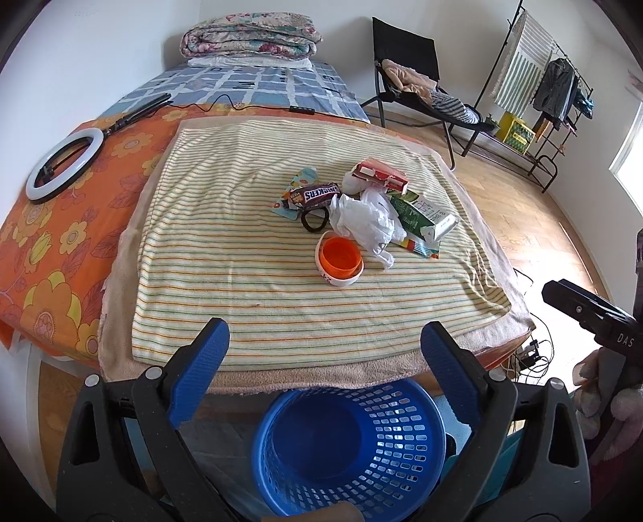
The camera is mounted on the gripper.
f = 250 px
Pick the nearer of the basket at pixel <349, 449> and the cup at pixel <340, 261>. cup
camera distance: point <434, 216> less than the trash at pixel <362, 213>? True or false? False
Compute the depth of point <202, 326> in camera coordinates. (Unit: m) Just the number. 0.22
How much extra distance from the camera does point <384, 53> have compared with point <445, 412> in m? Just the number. 0.67
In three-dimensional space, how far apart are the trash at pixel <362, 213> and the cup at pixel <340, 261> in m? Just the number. 0.06
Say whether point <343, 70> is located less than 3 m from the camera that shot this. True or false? True
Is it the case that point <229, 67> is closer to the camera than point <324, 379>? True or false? False
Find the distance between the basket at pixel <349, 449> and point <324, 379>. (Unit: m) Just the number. 0.36
